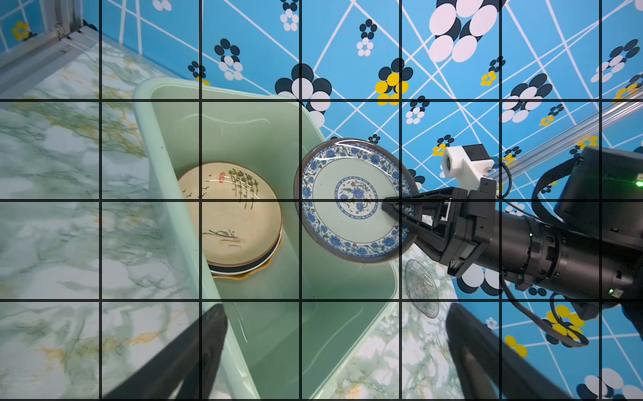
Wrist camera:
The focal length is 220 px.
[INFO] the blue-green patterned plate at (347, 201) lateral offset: 1.9 centimeters right
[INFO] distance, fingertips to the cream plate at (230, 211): 34.7 centimeters
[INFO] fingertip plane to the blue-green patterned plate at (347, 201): 17.4 centimeters
